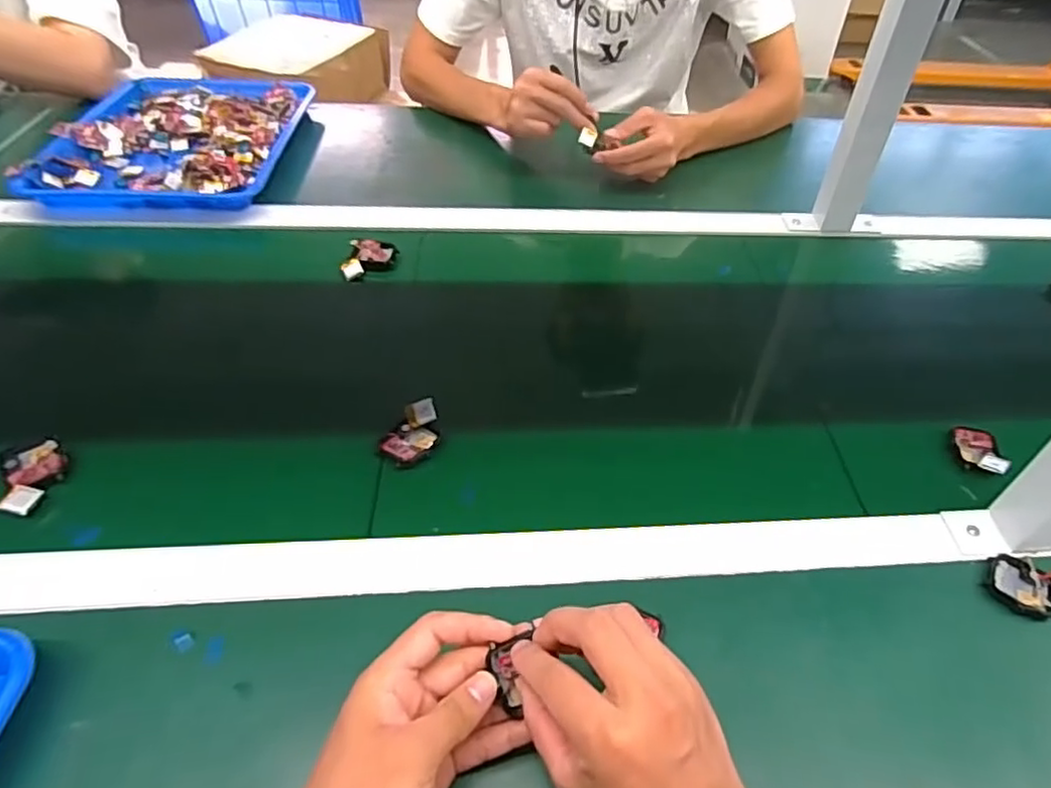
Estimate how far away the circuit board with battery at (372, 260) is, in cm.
66.7
